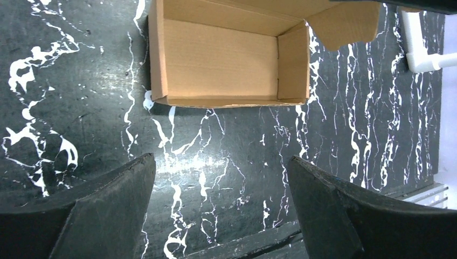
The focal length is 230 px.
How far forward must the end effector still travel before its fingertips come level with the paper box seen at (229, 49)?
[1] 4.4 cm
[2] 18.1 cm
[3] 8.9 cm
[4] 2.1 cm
[2]
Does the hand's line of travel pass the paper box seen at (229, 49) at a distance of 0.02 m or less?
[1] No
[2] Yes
[1]
